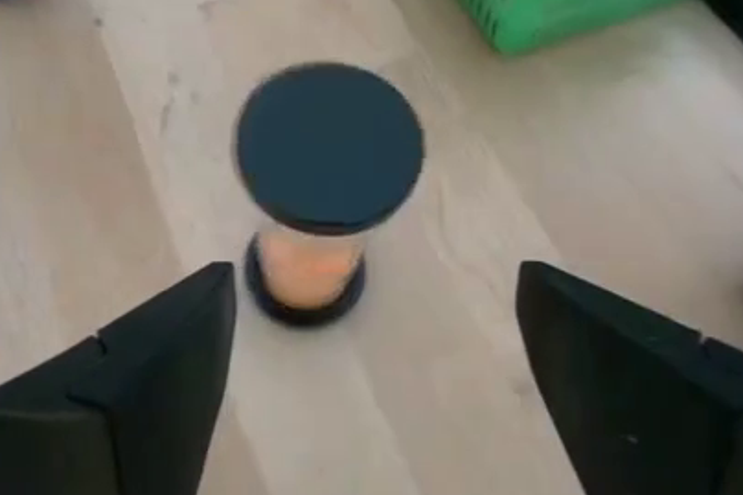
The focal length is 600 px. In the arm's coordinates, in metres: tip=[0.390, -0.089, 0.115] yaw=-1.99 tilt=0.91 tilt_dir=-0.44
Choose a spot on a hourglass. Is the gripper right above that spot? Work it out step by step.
Hourglass: at (324, 190)
Going straight down, the gripper lands at: (336, 413)
Offset right in the image ≈ -0.008 m
Offset up in the image ≈ 0.030 m
Image right, in the arm's axes = (cos(yaw), sin(yaw)) = (cos(-1.99), sin(-1.99)) = (-0.407, -0.913)
Image up, in the arm's axes = (-sin(yaw), cos(yaw)) = (0.913, -0.407)
Move = offset right · image right + offset up · image up = -0.008 · (-0.407, -0.913) + 0.030 · (0.913, -0.407) = (0.031, -0.005) m
New position = tip + move = (0.390, -0.089) + (0.031, -0.005) = (0.421, -0.094) m
Distance to move = √(0.031² + (-0.005)²) = 0.031 m
Lined up (within 0.02 m)? 0.031 ≥ 0.02, so no
